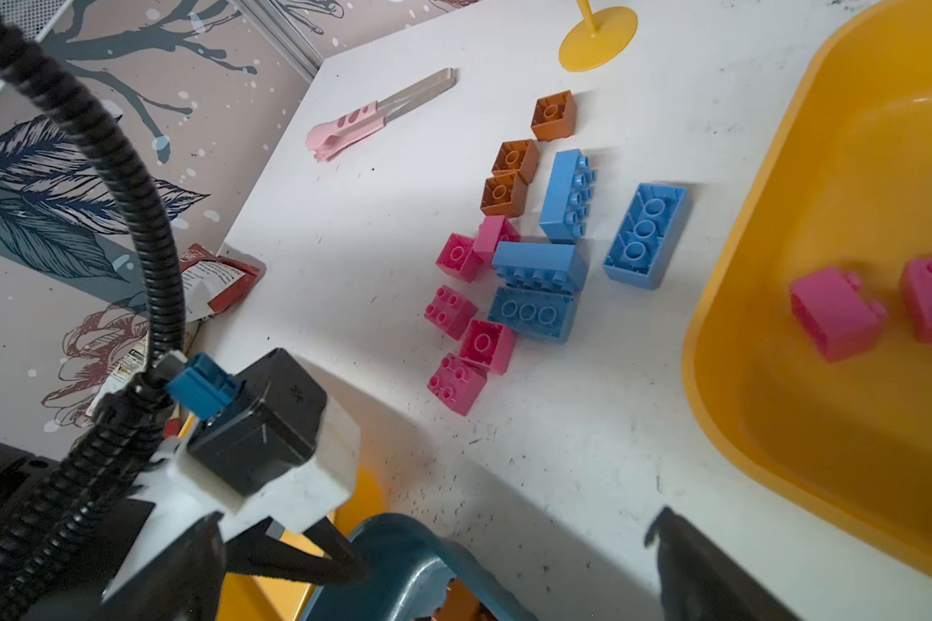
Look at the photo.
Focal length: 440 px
Toward the blue brick located at column 652, row 226, the yellow plastic tray located at column 910, row 438 must move in the image in this vertical direction: up.
Direction to move the gripper sideways, away from the pink brick located at column 837, row 317: left.
To get the pink brick located at column 837, row 317 to the position of the blue brick located at column 652, row 226, move it in camera terms 4.3 centimeters left, 5.1 centimeters up and 8.9 centimeters forward.
In image coordinates, the yellow plastic tray located at column 910, row 438 lies on the following side of the gripper: right.
the depth move for the blue brick located at column 652, row 226 to reach the yellow plastic tray located at column 910, row 438, relative to the camera, is closer
